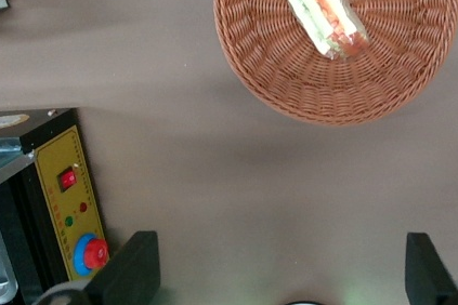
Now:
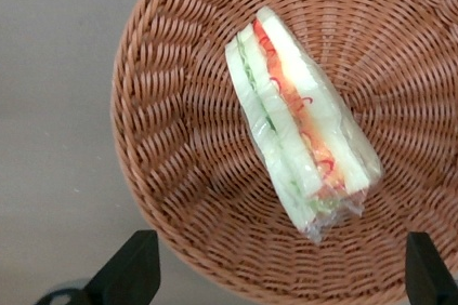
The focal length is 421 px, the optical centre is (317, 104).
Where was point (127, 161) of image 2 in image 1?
[223, 37]
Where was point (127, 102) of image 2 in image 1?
[223, 2]
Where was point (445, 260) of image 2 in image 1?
[406, 89]
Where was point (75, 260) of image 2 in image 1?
[186, 108]
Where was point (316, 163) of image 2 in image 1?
[330, 23]
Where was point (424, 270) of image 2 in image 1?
on the gripper
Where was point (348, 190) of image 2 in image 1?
[346, 34]
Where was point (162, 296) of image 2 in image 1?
[239, 130]
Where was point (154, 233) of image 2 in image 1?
on the gripper
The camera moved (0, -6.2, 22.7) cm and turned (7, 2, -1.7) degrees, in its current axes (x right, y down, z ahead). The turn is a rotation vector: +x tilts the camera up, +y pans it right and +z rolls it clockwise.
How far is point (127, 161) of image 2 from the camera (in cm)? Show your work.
Match in image 1: (223, 37)
Lens distortion: small
Corrected for the turn = (223, 37) rotated by (-7, -2, 1.7) degrees = (210, 86)
Parallax in x = 210 − 127 = 83 px
Pixels from centre = 210 − 317 = -107 px
Depth = (focal length × move right − pixels from centre × move ahead) / parallax = (421 × 0 − (-107) × 22.7) / 83 = (0 − (-2428.9)) / 83 = 2428.9 / 83 = 29.3 cm
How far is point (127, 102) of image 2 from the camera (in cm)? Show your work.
Match in image 1: (223, 2)
Lens distortion: small
Corrected for the turn = (223, 2) rotated by (-7, -2, 1.7) degrees = (212, 52)
Parallax in x = 212 − 127 = 85 px
Pixels from centre = 212 − 317 = -105 px
Depth = (focal length × move right − pixels from centre × move ahead) / parallax = (421 × 0 − (-105) × 22.7) / 85 = (0 − (-2383.5)) / 85 = 2383.5 / 85 = 28.0 cm
